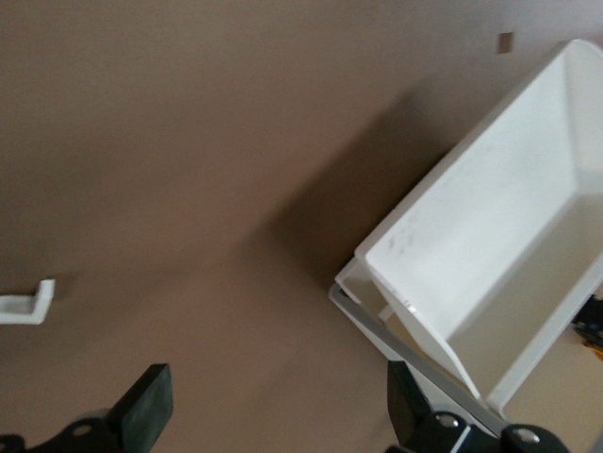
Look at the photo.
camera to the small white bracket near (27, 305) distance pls ~27.8 centimetres
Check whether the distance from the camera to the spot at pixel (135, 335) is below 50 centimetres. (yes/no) yes
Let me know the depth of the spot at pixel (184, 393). ~38.9 centimetres
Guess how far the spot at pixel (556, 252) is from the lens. ~35.5 centimetres
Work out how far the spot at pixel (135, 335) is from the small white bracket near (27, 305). ~9.1 centimetres
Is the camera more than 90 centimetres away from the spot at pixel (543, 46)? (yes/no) no
